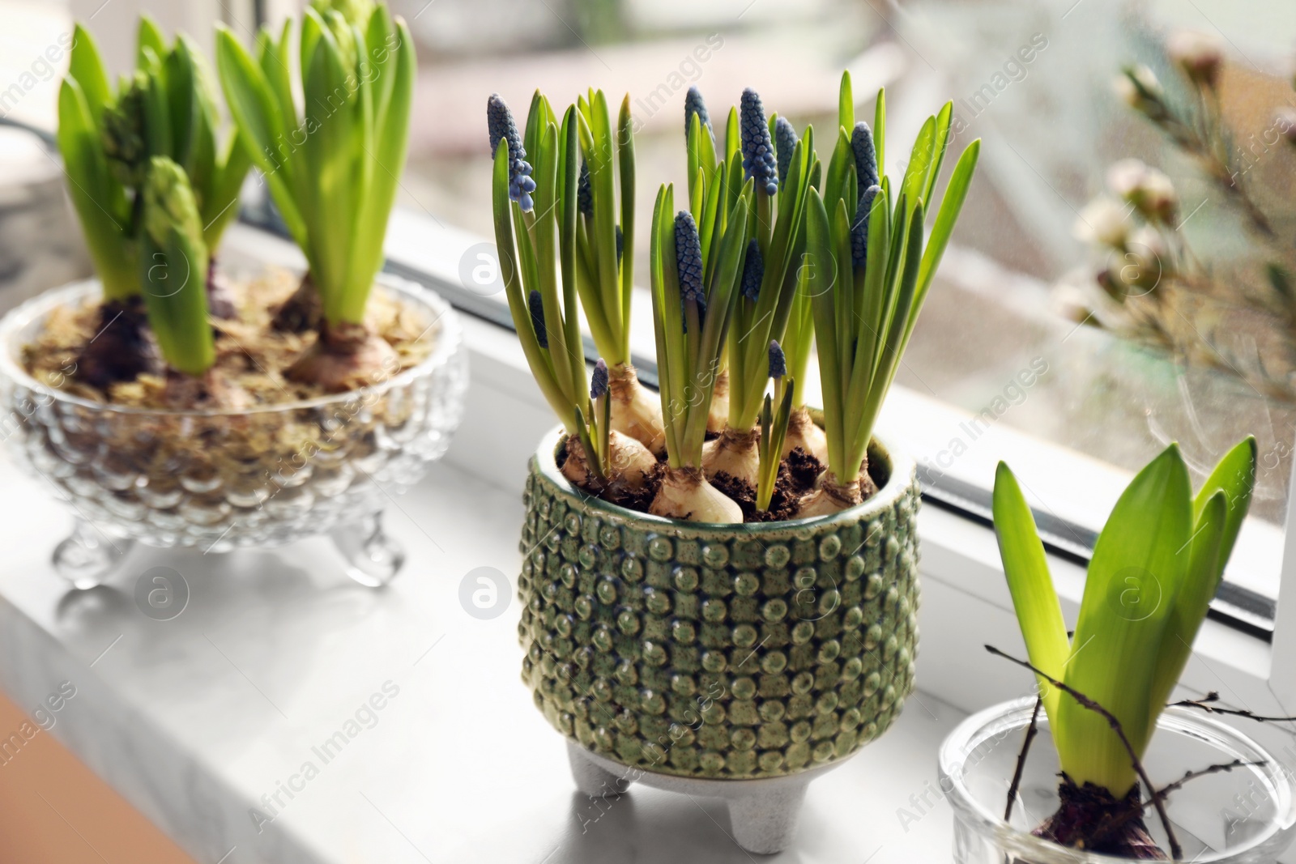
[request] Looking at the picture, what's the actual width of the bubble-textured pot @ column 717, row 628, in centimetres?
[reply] 11.9 centimetres
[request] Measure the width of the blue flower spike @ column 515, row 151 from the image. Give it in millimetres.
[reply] 10 millimetres
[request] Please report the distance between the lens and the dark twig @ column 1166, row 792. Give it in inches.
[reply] 20.5 inches
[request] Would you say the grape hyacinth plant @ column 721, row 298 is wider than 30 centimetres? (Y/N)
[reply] N
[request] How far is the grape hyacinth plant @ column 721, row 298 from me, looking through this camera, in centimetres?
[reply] 52.4 centimetres
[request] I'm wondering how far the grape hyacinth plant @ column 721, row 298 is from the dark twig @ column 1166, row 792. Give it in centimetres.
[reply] 19.3 centimetres
